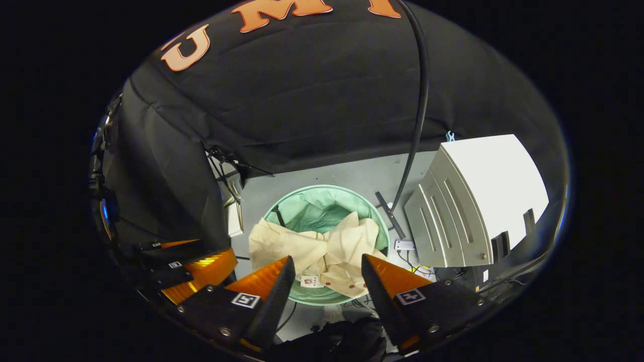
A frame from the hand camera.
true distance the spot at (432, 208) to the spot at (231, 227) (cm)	119
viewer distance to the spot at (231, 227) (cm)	97
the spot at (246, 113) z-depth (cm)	69
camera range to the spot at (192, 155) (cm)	71
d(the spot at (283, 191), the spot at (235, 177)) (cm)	47
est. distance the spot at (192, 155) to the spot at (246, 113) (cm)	45
